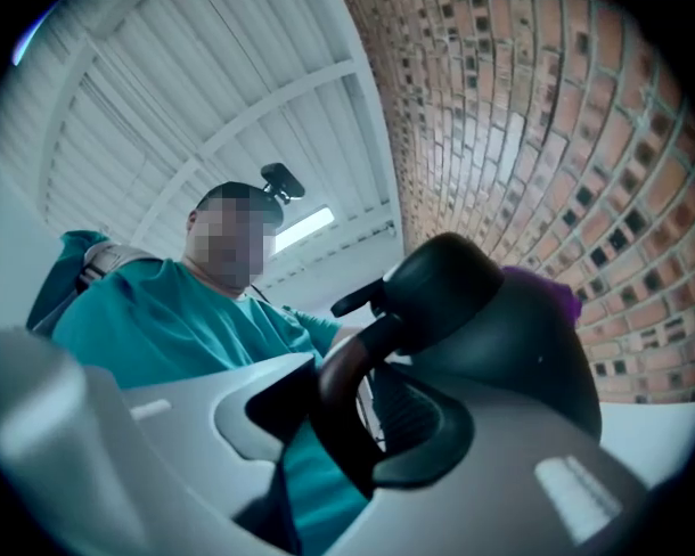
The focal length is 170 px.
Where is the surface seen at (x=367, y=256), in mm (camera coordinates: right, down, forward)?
(296, -313, 2529)

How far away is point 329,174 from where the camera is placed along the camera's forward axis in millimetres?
1616

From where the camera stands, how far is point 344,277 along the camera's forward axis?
2598 mm

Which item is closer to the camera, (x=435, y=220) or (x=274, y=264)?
(x=435, y=220)

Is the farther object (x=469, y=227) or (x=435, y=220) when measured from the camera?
(x=435, y=220)

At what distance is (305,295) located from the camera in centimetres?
274.0

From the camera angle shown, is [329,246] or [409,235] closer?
[409,235]

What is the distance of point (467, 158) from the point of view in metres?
0.50

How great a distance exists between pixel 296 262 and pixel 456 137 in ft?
7.92

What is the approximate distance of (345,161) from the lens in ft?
5.04

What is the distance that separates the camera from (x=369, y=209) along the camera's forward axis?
214.1 centimetres

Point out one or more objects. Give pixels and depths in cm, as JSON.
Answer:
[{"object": "dark handle", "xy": [344, 391], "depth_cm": 8.0}]

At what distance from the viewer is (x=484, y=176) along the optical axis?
473mm

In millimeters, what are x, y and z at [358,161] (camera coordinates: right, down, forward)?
(113, -1195, 1565)

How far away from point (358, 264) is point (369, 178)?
1.22 meters

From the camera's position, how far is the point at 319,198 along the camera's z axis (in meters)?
1.81

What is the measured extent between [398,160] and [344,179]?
2.493 ft

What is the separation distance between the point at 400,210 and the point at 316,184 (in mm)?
910
